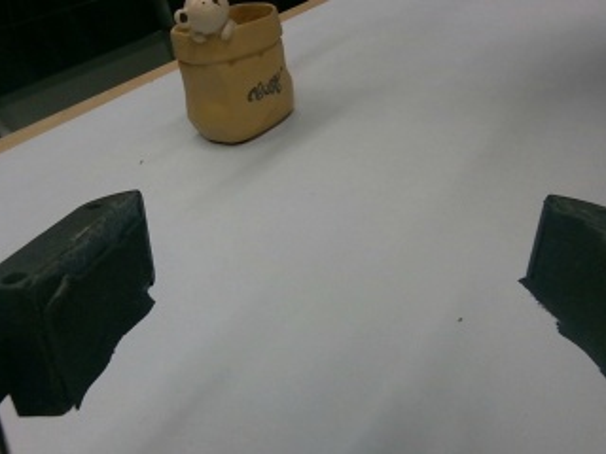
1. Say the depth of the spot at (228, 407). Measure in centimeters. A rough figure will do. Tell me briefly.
Approximately 15 cm.
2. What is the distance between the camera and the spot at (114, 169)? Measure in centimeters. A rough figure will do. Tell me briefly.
Approximately 31 cm.
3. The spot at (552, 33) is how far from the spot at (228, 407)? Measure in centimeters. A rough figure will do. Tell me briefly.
approx 43 cm
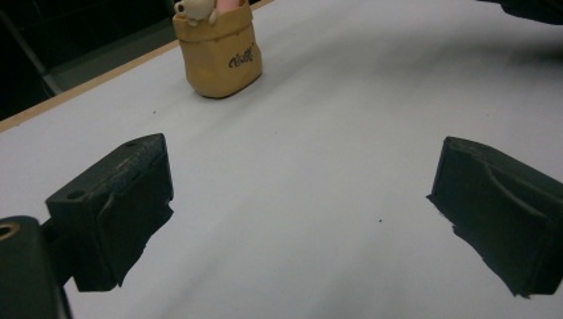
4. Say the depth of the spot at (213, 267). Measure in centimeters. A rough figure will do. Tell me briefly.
Approximately 16 cm.
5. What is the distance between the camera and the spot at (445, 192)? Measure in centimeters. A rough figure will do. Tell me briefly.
Approximately 8 cm.
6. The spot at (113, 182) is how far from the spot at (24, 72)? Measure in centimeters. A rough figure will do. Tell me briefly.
approx 164 cm
